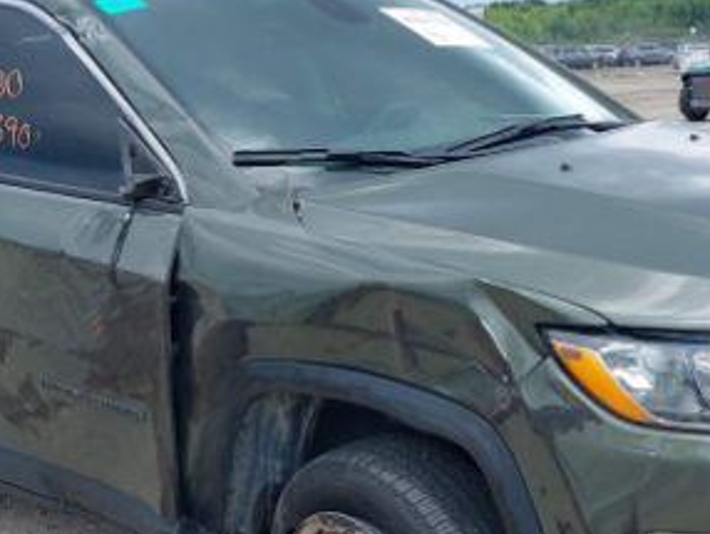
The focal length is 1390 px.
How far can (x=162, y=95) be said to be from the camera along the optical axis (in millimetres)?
3597

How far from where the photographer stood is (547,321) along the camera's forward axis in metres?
2.73

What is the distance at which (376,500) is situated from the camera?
3001 millimetres

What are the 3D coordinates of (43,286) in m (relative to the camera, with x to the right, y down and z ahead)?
(-0.82, 0.05, 3.72)

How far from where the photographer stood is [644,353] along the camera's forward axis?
267 centimetres

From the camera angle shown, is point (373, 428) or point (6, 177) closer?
point (373, 428)

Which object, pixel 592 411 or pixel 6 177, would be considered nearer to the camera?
pixel 592 411

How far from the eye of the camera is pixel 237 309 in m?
3.25

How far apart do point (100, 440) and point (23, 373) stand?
34 centimetres

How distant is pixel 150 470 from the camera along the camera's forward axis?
3.53 meters

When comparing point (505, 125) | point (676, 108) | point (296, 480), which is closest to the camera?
point (296, 480)

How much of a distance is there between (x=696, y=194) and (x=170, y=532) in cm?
154

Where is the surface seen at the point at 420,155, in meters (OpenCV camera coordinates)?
(0.17, -0.28, 3.59)

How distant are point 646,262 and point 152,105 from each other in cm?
140

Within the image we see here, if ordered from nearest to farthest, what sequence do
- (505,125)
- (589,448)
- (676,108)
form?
(589,448) → (505,125) → (676,108)

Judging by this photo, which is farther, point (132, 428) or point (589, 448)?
point (132, 428)

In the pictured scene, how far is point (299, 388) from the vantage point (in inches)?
124

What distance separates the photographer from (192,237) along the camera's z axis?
11.0ft

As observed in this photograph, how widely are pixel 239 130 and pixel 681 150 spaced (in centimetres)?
119

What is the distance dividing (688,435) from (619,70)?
67.2 metres

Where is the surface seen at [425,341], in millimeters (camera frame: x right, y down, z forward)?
(147, 155, 2884)

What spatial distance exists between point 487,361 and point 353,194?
0.69m

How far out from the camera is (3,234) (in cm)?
385
